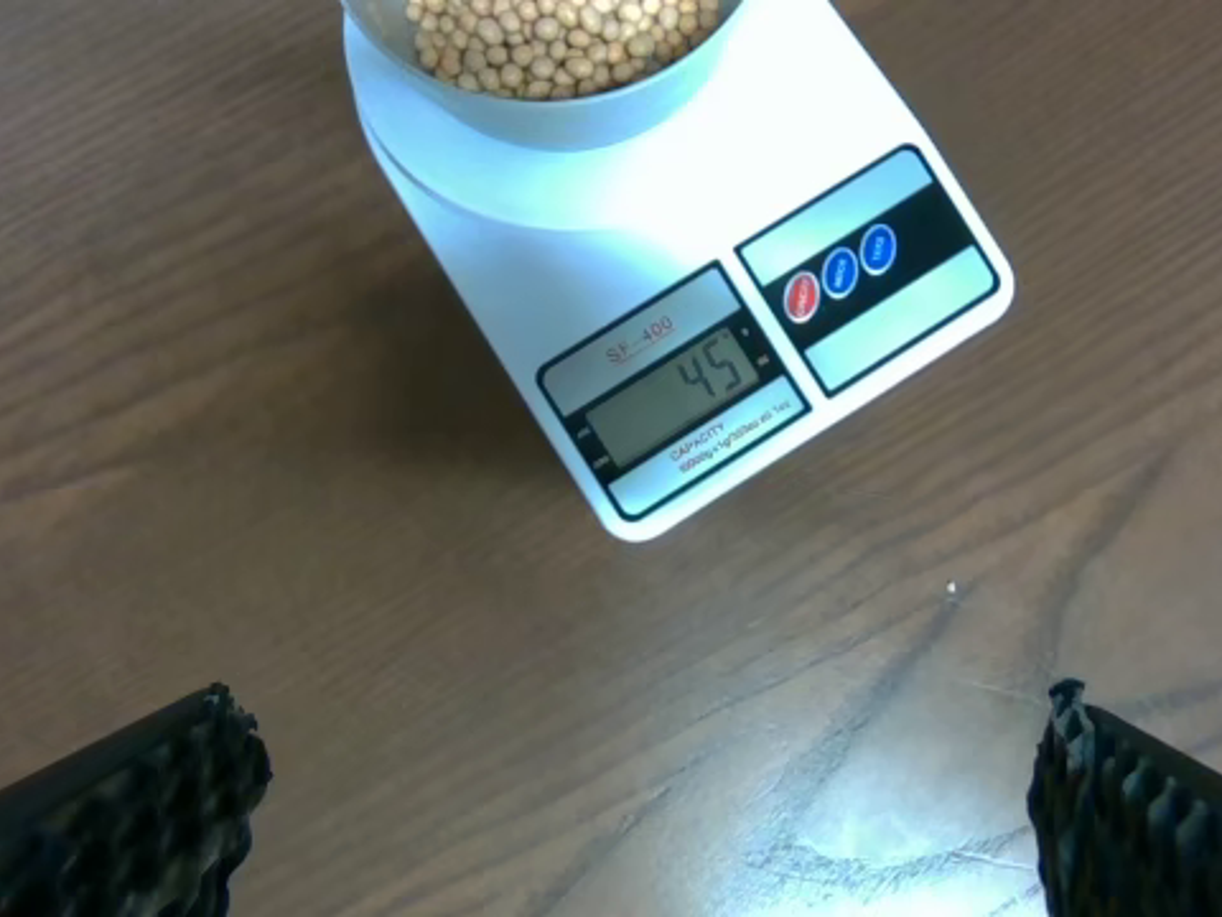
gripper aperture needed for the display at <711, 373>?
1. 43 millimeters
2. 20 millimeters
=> 2
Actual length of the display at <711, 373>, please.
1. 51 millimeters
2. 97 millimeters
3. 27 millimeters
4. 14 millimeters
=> 1
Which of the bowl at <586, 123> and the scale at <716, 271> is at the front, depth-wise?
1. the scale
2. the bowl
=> 2
